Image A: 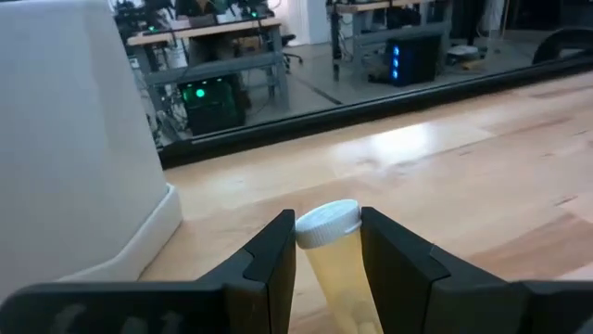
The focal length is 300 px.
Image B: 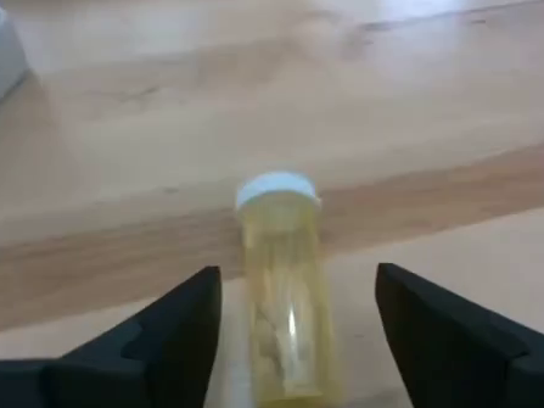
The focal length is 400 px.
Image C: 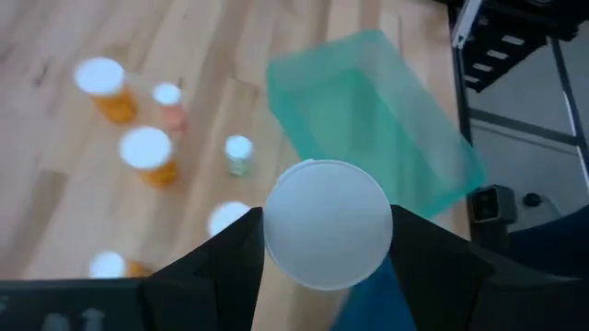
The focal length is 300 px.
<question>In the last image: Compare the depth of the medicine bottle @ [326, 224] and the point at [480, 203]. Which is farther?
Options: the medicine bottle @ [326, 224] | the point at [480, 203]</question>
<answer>the point at [480, 203]</answer>
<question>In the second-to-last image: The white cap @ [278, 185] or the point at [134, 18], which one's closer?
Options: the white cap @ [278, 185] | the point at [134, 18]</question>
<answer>the white cap @ [278, 185]</answer>
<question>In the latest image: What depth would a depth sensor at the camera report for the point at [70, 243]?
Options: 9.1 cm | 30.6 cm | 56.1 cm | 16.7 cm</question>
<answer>30.6 cm</answer>
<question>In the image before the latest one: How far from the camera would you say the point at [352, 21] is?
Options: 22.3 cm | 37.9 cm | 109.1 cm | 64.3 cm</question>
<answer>22.3 cm</answer>
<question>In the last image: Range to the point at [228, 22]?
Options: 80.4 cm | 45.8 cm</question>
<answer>45.8 cm</answer>
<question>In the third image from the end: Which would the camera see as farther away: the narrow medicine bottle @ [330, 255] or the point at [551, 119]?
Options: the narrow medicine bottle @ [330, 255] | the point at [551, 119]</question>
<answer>the point at [551, 119]</answer>
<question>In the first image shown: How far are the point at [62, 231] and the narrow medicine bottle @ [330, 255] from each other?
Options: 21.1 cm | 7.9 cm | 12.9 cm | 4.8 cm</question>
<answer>12.9 cm</answer>
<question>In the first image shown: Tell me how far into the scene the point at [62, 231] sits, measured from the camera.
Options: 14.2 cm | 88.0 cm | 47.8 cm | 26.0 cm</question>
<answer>14.2 cm</answer>
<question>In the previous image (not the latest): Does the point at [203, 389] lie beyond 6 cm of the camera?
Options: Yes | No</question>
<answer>Yes</answer>
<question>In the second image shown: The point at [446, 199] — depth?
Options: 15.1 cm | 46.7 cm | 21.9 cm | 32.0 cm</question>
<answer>15.1 cm</answer>
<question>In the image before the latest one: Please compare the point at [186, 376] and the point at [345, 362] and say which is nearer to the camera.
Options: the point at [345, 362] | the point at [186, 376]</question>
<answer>the point at [186, 376]</answer>
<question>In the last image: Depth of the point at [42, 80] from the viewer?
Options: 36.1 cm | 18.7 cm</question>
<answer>36.1 cm</answer>
